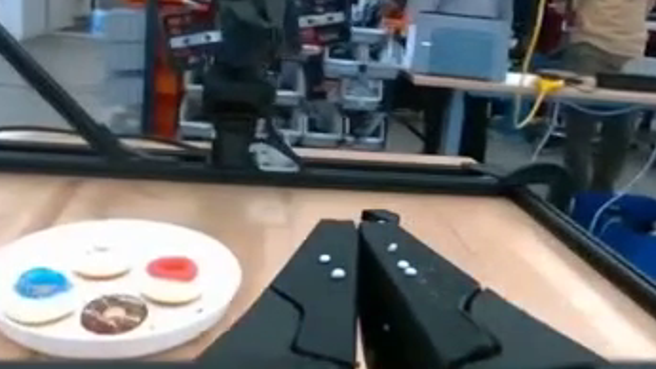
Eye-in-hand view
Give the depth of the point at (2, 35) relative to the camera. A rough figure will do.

Estimated at 65 cm.

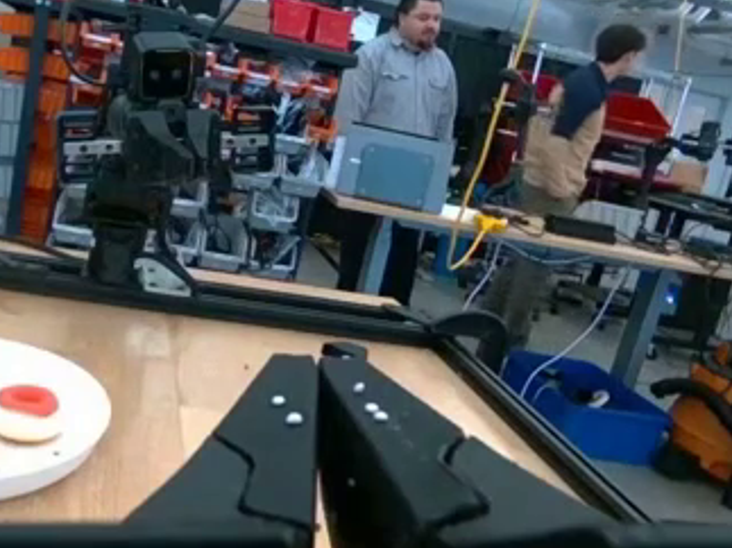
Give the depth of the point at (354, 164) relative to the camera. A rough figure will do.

Estimated at 226 cm.

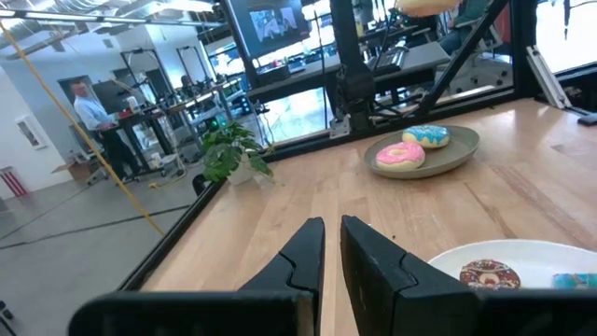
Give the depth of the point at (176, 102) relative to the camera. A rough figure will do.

Estimated at 380 cm.

